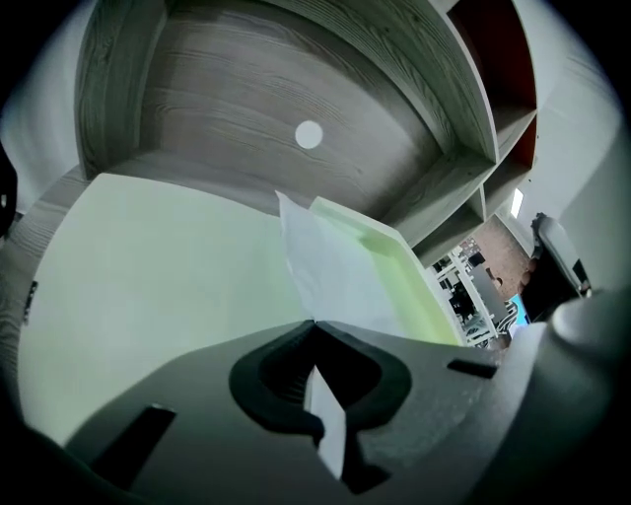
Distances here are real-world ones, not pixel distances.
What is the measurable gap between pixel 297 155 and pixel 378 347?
0.984 feet

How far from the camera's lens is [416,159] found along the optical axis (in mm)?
278

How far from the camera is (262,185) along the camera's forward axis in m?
0.282

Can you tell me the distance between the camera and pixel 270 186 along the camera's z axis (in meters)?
0.288

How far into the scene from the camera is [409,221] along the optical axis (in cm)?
34.4

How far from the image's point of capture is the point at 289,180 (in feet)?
0.939

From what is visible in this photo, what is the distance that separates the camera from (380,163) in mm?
283

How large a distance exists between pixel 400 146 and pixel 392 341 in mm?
359

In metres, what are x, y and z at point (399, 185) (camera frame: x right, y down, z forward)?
(0.220, -0.169, 0.337)

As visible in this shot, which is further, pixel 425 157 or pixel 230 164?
pixel 425 157

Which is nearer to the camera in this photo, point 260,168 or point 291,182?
point 260,168

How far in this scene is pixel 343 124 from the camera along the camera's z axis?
213 millimetres

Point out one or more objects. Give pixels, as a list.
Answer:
- sheet [325, 266]

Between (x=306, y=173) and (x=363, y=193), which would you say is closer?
(x=306, y=173)

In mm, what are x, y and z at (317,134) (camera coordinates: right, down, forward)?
(6, -206, 223)

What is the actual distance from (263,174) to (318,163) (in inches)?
4.34

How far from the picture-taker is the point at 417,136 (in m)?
0.233

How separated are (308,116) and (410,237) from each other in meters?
0.346
